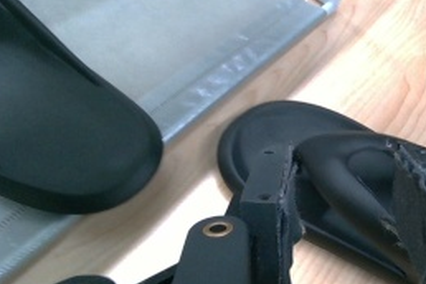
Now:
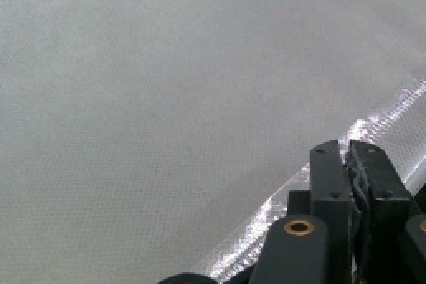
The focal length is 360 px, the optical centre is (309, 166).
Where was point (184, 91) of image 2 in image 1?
out of view
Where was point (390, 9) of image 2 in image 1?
out of view
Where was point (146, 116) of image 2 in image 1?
out of view
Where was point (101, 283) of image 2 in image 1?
out of view
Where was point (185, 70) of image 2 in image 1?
out of view
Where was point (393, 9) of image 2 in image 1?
out of view
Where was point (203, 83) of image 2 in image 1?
out of view
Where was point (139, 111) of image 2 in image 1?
out of view
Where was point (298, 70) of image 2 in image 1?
out of view
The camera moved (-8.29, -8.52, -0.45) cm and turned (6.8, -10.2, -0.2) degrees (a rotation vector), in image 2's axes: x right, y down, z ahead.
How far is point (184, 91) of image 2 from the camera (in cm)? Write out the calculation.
Same point in image 1: out of view, so can't triangulate
Depth ≈ 13.7 cm
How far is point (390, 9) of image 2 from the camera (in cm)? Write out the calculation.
Same point in image 1: out of view, so can't triangulate
Depth ≈ 18.5 cm
